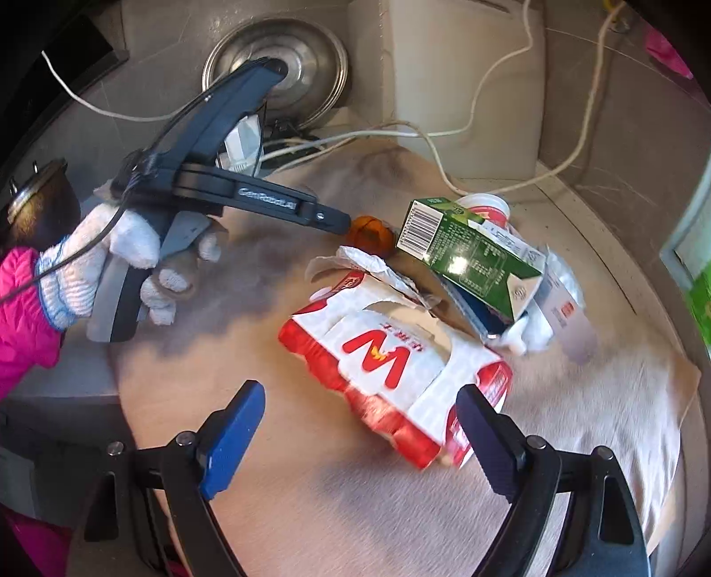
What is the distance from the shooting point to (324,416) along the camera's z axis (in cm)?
18.1

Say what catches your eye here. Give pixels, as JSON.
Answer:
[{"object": "bright pink quilted sleeve", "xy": [25, 311]}]

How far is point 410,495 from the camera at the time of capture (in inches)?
5.57

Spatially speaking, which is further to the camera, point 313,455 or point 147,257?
point 313,455

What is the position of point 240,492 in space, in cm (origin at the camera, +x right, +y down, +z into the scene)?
(-8.2, 12.9, 14.4)

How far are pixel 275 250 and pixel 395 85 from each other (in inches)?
10.88

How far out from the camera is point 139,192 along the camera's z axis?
0.098 meters

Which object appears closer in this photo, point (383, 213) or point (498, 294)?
point (498, 294)

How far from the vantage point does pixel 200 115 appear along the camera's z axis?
10.1 centimetres

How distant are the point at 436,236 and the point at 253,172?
0.290 metres

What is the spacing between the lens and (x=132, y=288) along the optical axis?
0.134 m

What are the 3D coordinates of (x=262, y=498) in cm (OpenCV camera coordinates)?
(-6.4, 12.9, 14.2)

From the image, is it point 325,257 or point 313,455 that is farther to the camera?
point 325,257

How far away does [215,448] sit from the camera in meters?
0.066

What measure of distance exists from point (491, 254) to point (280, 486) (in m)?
0.210

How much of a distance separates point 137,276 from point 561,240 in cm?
48.3

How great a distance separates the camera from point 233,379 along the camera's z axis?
19.9 centimetres

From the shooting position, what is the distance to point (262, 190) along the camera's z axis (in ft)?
0.431
